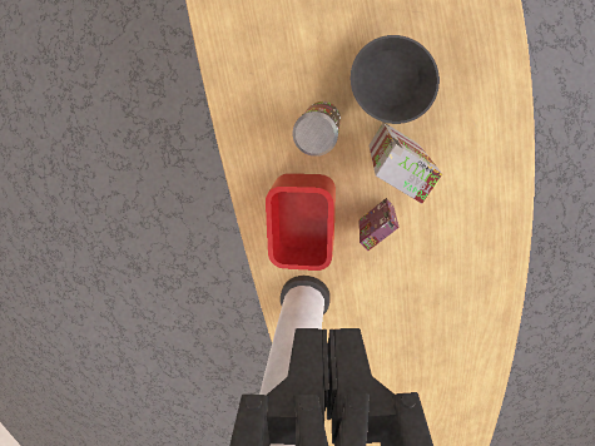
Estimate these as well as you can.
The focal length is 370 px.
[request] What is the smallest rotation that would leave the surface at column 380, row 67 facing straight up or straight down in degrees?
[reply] 0 degrees
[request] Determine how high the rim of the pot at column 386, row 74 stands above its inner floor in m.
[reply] 0.052 m
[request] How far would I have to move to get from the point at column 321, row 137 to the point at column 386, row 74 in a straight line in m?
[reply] 0.170 m
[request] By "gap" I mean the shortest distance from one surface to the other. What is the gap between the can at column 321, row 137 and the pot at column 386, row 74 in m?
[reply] 0.032 m
